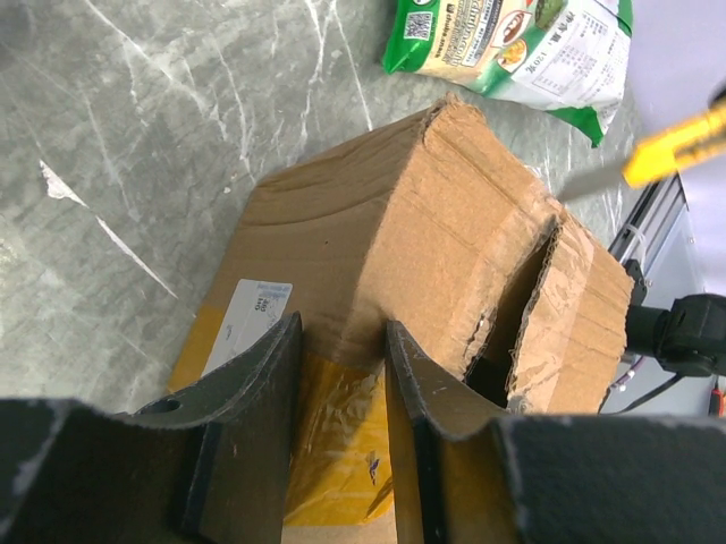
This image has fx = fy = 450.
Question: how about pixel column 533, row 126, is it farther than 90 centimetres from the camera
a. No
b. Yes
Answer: a.

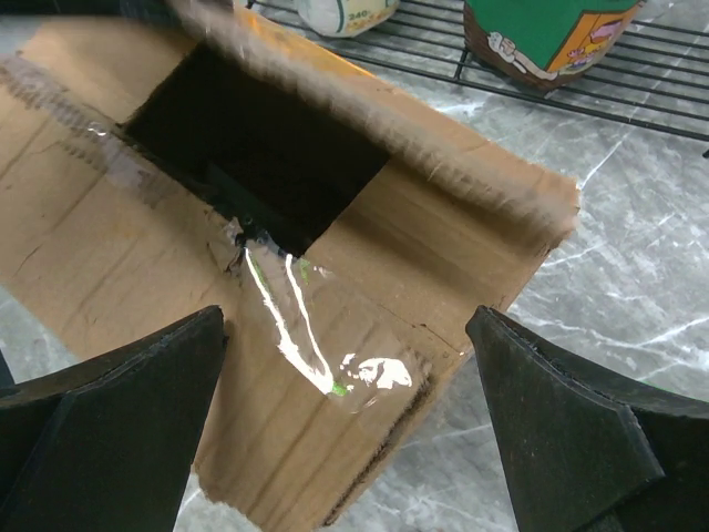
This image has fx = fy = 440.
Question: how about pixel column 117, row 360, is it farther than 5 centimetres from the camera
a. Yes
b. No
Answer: a.

